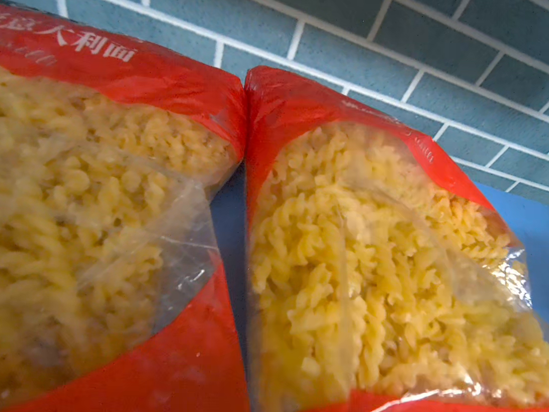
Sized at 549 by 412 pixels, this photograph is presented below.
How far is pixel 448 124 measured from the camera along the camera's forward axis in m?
0.368

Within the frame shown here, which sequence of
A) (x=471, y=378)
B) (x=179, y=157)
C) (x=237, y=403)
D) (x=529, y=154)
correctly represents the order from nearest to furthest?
(x=237, y=403) < (x=471, y=378) < (x=179, y=157) < (x=529, y=154)

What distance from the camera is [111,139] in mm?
128

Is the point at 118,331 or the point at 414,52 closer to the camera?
the point at 118,331

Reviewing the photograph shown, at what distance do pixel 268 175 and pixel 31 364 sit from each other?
9.0cm

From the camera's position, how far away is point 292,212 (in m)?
0.120

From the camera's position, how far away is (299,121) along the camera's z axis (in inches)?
6.17

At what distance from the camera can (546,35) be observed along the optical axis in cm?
29.3

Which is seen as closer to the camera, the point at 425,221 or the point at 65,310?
the point at 65,310

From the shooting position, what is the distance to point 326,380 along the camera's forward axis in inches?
3.26

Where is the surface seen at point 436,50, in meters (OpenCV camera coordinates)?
(0.154, -0.136, 0.310)

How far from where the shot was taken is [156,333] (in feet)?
0.287

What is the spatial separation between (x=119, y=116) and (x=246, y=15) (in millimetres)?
209

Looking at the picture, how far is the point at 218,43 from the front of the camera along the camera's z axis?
1.053ft

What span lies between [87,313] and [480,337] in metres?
0.127

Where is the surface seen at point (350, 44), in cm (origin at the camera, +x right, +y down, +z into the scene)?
(7.2, -13.7, 31.2)

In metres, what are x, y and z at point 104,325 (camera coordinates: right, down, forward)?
(-0.041, 0.027, 0.088)

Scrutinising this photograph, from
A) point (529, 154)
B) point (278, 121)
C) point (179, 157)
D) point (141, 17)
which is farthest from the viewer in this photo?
point (529, 154)

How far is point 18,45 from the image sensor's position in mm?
140

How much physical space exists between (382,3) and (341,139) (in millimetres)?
201

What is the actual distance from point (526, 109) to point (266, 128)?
34.7 centimetres

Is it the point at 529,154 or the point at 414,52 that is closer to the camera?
the point at 414,52

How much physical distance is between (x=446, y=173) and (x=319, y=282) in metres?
0.104
